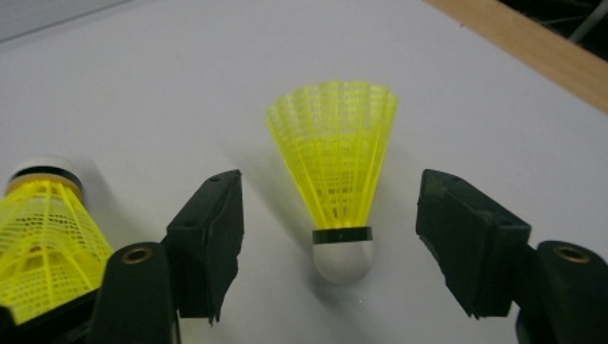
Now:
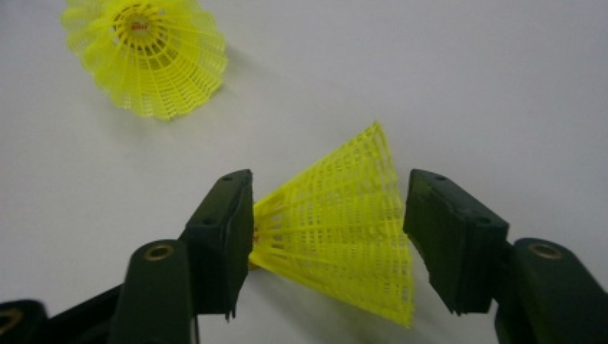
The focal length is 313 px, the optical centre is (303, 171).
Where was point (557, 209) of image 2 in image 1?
out of view
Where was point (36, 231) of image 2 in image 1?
out of view
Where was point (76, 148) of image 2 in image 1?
out of view
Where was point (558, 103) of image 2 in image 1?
out of view
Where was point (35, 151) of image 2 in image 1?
out of view
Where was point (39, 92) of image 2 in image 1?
out of view
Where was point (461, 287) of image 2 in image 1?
on the gripper
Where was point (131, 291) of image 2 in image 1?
on the gripper
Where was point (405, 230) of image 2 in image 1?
on the gripper
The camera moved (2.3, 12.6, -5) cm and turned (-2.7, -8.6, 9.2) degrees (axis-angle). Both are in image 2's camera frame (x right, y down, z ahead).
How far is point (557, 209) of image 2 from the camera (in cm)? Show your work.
Match in image 1: out of view, so can't triangulate
Depth by eye ≈ 12.8 cm
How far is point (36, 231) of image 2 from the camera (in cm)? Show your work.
Match in image 1: out of view, so can't triangulate
Depth by eye ≈ 15.8 cm
